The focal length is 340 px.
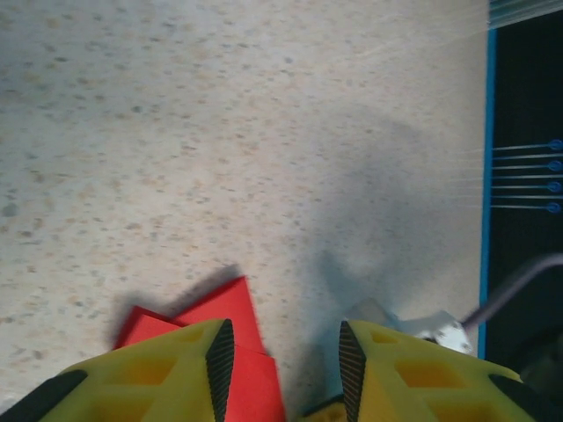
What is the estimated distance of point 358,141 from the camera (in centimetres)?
28.5

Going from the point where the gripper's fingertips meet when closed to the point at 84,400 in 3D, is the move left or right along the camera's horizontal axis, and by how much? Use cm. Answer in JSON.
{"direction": "left", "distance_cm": 3.4}

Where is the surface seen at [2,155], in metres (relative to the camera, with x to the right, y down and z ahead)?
(-0.096, -0.019, 0.117)

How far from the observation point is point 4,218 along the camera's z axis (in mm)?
118

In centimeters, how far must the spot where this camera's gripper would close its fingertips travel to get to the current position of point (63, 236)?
9.7

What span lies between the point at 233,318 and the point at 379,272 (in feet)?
0.585

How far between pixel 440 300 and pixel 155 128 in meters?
0.423

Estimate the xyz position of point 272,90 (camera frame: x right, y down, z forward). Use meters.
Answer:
(-0.006, -0.074, 0.210)

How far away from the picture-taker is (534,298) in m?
0.601

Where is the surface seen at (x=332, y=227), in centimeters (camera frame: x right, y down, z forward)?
(3.9, 1.3, 26.2)

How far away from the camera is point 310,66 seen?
0.778 ft

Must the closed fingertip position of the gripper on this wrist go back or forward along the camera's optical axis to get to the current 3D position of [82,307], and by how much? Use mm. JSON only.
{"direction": "forward", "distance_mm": 44}

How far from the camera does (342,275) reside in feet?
0.901

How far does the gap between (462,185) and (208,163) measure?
44.3 centimetres

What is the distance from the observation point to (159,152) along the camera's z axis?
0.159 meters

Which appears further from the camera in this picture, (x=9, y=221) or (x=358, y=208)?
(x=358, y=208)

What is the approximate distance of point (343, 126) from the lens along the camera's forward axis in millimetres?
269

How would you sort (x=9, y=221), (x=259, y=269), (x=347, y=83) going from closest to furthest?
(x=9, y=221), (x=259, y=269), (x=347, y=83)

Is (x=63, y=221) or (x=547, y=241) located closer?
(x=63, y=221)

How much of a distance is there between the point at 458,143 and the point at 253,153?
1.283ft

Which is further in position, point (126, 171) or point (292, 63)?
point (292, 63)

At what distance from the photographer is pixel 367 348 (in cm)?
7.2

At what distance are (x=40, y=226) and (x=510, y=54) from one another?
2.494ft

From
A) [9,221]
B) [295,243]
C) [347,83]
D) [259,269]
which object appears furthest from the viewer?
[347,83]

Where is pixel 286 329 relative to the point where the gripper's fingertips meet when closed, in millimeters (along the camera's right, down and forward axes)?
(2, 45, 134)

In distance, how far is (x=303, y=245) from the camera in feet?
0.778

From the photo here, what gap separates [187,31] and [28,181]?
10.0cm
